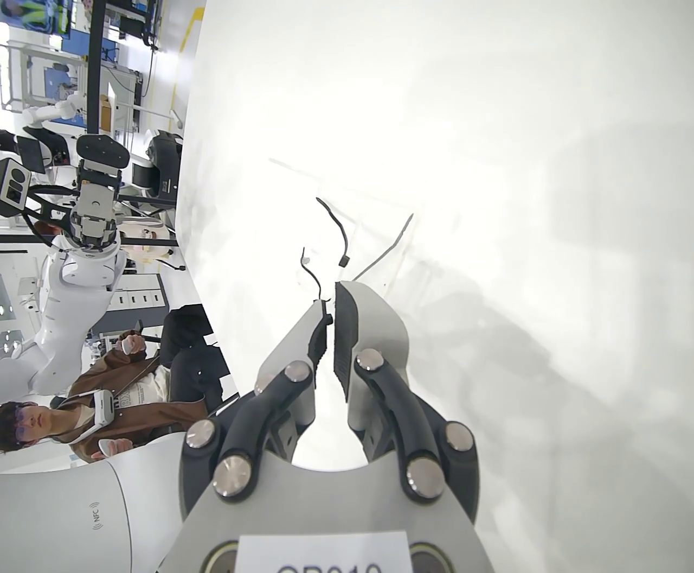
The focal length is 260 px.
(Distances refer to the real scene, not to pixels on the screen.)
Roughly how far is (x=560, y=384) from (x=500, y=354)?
0.079 ft

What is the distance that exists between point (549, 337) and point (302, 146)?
20.7 centimetres

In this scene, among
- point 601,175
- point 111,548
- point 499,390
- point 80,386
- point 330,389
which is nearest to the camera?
point 601,175

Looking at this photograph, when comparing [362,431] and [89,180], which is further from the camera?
[89,180]

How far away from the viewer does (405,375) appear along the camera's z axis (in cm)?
8.9

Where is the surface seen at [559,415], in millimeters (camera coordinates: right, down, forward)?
(88, 51, 100)

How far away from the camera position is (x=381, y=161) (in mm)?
153

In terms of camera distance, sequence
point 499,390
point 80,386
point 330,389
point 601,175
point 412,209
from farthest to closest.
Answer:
point 80,386 > point 330,389 > point 412,209 > point 499,390 > point 601,175

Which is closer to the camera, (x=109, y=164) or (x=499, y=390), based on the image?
(x=499, y=390)

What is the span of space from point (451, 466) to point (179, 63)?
3.200 meters

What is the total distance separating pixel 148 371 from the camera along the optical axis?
1.138 m

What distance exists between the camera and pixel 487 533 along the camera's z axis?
12.3 centimetres

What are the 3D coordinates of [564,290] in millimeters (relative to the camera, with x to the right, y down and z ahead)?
(86, 1, 97)

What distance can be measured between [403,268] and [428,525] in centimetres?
11.5

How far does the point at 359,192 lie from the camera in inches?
6.60

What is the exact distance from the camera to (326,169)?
19.0 cm

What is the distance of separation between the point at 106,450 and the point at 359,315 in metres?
1.317

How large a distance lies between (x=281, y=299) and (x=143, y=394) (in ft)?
4.010

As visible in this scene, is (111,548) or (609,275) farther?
(111,548)

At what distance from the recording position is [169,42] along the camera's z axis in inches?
89.76

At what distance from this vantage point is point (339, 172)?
17.9 centimetres

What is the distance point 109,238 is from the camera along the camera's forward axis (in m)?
0.385

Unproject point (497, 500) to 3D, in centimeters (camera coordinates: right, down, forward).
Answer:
(7.5, 10.1, 11.9)
